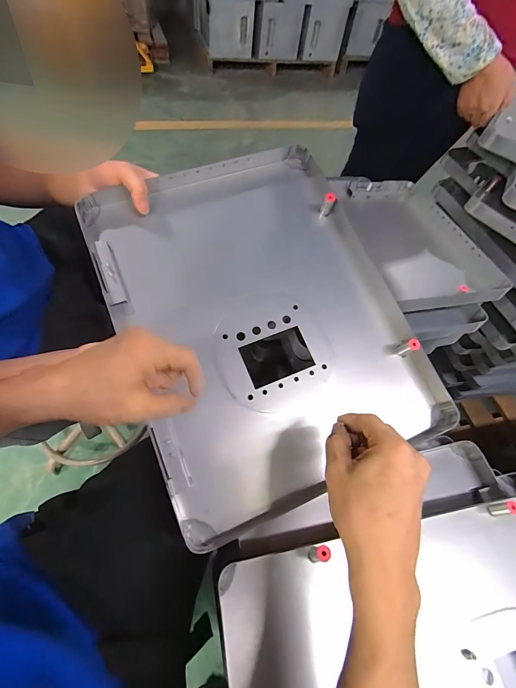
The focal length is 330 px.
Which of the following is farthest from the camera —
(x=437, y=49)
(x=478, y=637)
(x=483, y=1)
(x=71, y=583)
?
(x=483, y=1)

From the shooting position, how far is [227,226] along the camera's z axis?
0.485 metres

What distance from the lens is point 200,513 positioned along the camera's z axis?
0.368 m

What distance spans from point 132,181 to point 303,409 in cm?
37.1

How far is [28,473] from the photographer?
3.030 feet

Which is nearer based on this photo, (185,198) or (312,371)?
(312,371)

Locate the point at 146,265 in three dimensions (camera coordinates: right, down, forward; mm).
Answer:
(-159, -112, 472)

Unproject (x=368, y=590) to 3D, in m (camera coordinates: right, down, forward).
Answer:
(0.073, 0.164, 0.220)

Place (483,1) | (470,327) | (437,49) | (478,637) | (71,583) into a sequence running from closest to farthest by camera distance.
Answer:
(478,637), (71,583), (470,327), (437,49), (483,1)

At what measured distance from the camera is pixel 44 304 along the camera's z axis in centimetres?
53.9

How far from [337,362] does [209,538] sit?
0.846ft

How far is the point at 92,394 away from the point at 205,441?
166 mm

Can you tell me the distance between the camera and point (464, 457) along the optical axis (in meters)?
0.478

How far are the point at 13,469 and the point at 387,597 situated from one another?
1.058 meters

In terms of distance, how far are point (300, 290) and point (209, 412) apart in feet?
0.692

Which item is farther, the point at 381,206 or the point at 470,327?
the point at 381,206

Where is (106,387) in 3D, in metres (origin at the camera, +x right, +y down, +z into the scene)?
(-0.120, 0.034, 0.261)

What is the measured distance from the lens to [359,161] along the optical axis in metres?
0.917

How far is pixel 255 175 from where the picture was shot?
0.513 m

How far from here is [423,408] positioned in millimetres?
431

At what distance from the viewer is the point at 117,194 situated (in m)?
0.461

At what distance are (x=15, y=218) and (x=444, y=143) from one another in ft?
3.220
